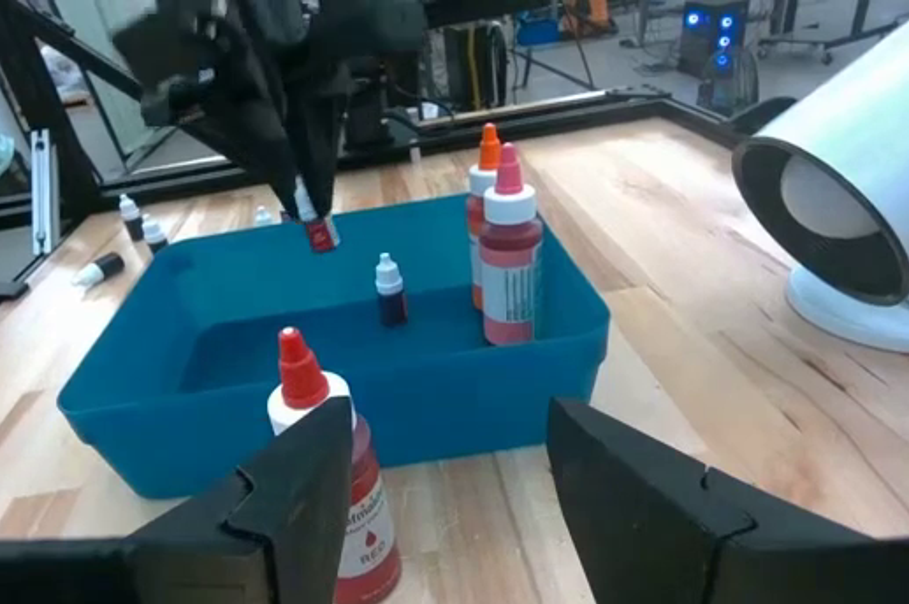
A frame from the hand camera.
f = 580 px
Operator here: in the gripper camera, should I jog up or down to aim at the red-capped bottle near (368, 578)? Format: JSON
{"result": "down"}

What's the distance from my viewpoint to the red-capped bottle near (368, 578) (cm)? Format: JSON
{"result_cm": 22}

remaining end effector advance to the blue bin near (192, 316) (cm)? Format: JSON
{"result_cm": 29}

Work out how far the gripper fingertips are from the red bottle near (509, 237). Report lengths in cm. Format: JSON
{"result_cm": 21}

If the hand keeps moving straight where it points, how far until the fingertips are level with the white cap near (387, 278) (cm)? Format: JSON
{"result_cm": 26}

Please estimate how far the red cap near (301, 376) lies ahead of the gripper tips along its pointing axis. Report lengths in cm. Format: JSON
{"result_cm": 6}

